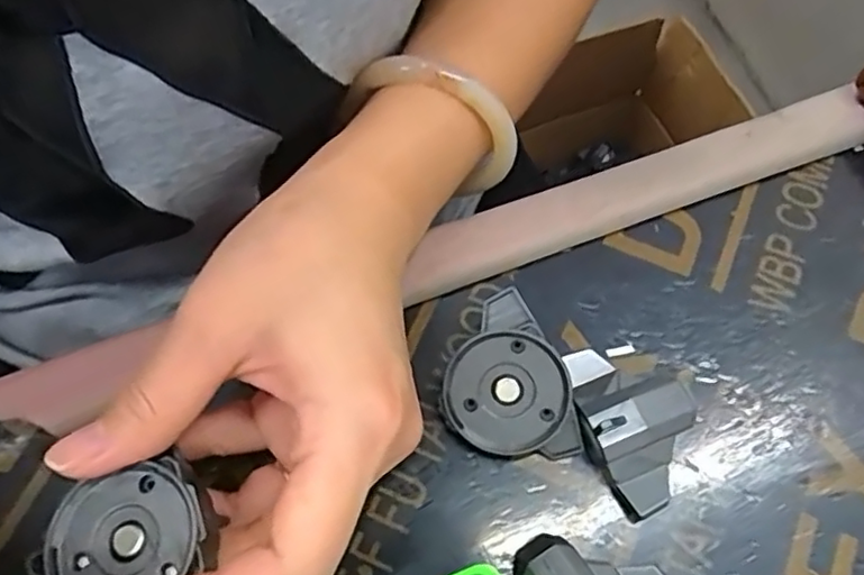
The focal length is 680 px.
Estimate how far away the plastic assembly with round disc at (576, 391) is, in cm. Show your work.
Edges: (443, 377), (669, 494)
Physical size: about 8.8 cm
Apparent size = sqrt((669 - 443)^2 + (494 - 377)^2) = 254 px
Distance = focal length * physical size / apparent size = 680 * 8.8 / 254 = 23.6 cm
